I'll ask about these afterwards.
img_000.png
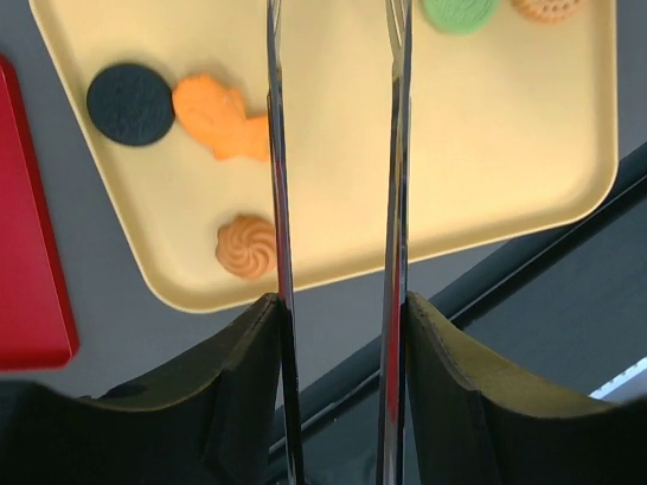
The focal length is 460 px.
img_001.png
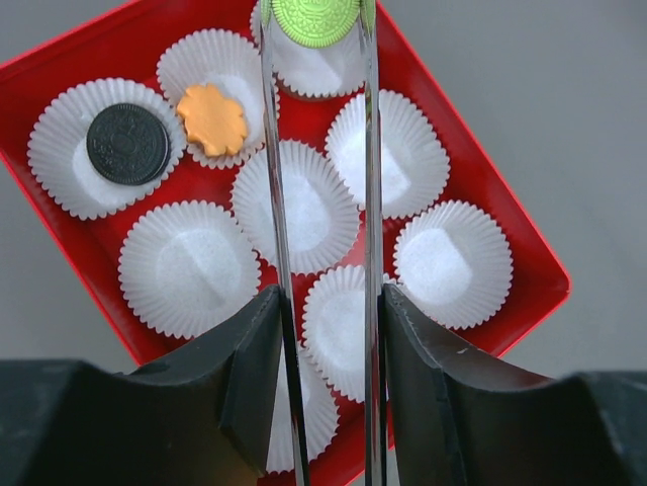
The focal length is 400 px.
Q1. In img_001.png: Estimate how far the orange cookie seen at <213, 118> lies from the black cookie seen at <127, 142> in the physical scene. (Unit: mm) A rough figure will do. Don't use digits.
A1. Fifty millimetres

